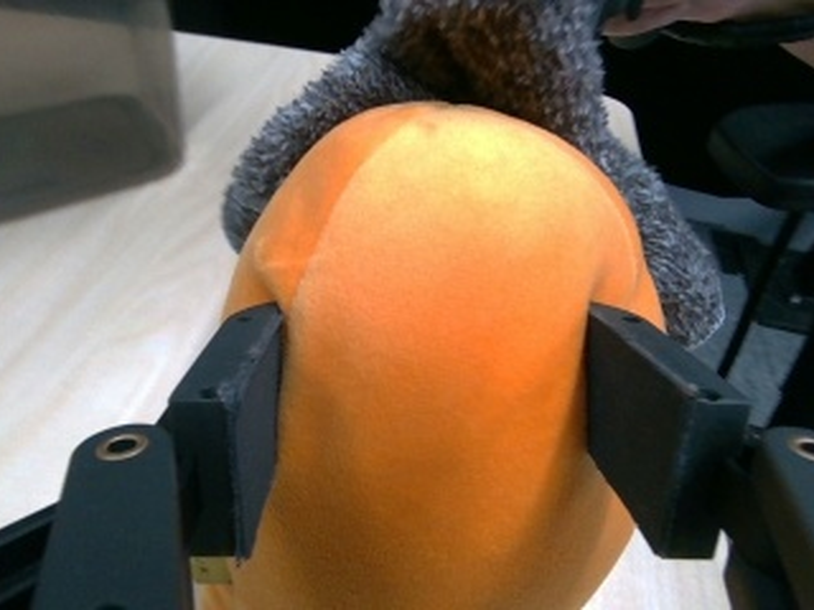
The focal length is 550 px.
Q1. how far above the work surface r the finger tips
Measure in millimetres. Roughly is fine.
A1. The drop is 103 millimeters.

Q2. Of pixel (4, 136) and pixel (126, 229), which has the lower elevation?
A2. Pixel (126, 229) is lower.

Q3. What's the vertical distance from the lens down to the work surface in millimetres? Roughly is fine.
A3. The camera is at 190 millimeters.

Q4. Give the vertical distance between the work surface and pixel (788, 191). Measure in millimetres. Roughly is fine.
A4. Its height is 32 millimeters.

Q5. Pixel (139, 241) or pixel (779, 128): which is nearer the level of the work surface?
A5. Pixel (139, 241) is lower.

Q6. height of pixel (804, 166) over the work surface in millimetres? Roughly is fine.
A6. Its height is 40 millimeters.

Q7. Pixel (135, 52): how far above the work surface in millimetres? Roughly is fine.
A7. It's 75 millimeters up.

